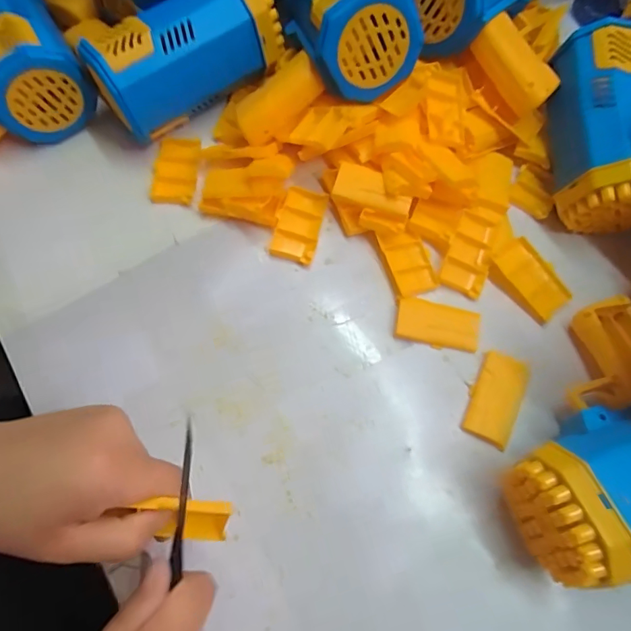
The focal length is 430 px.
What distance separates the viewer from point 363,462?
0.975 ft

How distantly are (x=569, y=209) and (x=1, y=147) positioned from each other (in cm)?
47.3

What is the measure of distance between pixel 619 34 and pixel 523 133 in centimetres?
9.0

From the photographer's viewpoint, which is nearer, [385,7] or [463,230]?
[385,7]

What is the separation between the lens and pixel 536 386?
1.052ft

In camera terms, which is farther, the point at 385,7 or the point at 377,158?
the point at 377,158

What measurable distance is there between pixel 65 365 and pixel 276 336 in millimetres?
154

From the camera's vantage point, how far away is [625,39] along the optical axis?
1.080 feet

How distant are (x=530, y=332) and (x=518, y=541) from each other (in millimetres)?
150

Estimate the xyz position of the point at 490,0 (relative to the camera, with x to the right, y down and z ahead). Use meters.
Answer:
(0.135, -0.244, 0.333)

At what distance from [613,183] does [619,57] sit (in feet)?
0.34

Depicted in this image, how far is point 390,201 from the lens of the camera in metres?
0.34

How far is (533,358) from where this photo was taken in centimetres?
32.8

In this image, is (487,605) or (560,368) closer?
(487,605)

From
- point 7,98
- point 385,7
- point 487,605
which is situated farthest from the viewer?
point 7,98

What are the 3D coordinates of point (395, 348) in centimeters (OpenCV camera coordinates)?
(6.1, 2.5, 32.7)

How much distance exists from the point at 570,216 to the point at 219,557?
35.5cm

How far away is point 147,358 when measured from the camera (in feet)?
1.05

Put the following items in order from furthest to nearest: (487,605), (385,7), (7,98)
(7,98), (385,7), (487,605)

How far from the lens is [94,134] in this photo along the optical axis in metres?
0.39

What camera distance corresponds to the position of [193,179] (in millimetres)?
366

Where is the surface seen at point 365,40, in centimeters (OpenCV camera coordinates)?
(3.7, -20.1, 31.5)

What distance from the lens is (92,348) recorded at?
1.052ft
